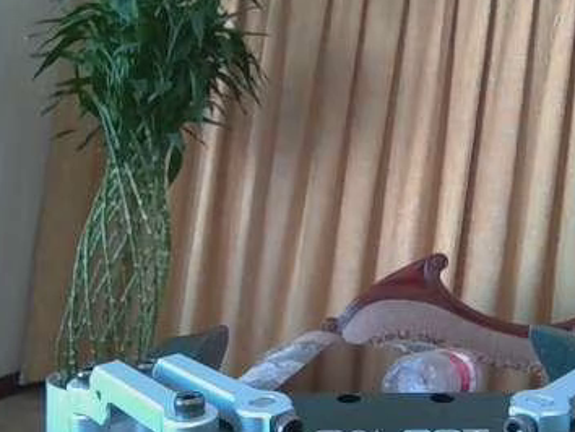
**How much distance lies between the spot at [540, 23] and the curtain near [509, 117], point to point?**
0.41 metres

**Is the curtain near [509, 117] at less than 3.7 metres from the camera?**
yep

**What is the distance between the camera and the spot at [276, 166]?**
2.70 metres

**What's the z-distance of the spot at [343, 90] from the camera?**
2.64 metres

**Report the depth value at the spot at [540, 23].**
2.44 metres

**How far away does the spot at [190, 262] sit from the point where this was shot?**
2.76 metres

**Distance, the spot at [343, 90] to the spot at [21, 176]?**
1.41 metres

